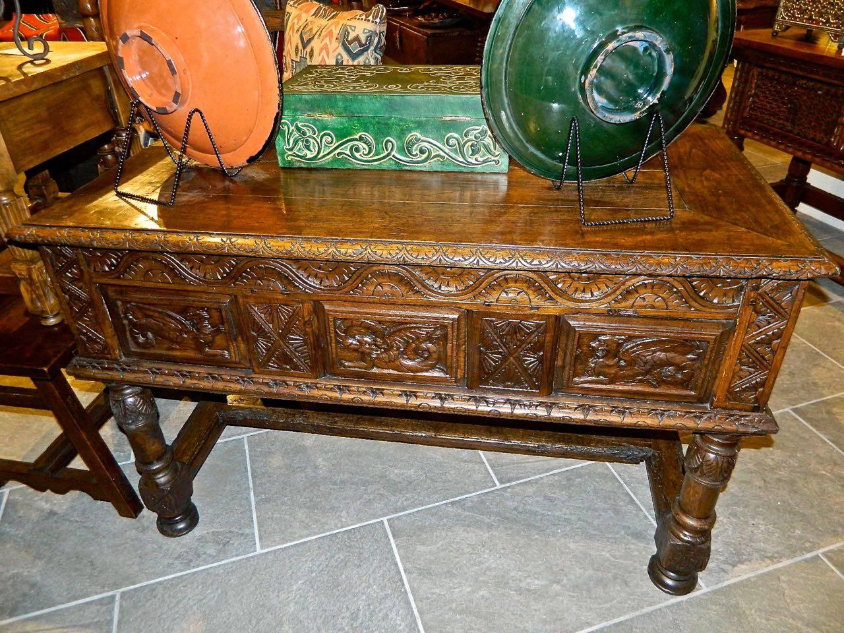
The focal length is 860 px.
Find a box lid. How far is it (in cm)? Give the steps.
Pixel: (384, 91)
Edge pixels: (285, 91), (479, 91)
Size in pixels = 479 - 285 = 194 px
Physical size ≈ 35.3 cm
Distance from the camera = focal length · physical size / size in pixels = 860 · 35.3 / 194 = 156.5 cm
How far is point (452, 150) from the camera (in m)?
1.59
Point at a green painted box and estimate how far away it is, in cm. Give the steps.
Pixel: (388, 120)
Edge pixels: (283, 115), (485, 125)
Size in pixels = √((485 - 283)² + (125 - 115)²) = 202 px
Physical size ≈ 37.4 cm
Distance from the camera = focal length · physical size / size in pixels = 860 · 37.4 / 202 = 159.2 cm
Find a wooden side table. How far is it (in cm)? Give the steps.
Pixel: (442, 315)
Edge pixels: (64, 297), (791, 332)
Size in pixels = √((791 - 64)² + (332 - 297)²) = 728 px
Physical size ≈ 125.9 cm
Distance from the camera = focal length · physical size / size in pixels = 860 · 125.9 / 728 = 148.7 cm
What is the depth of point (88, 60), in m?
2.06
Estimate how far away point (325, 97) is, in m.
1.56
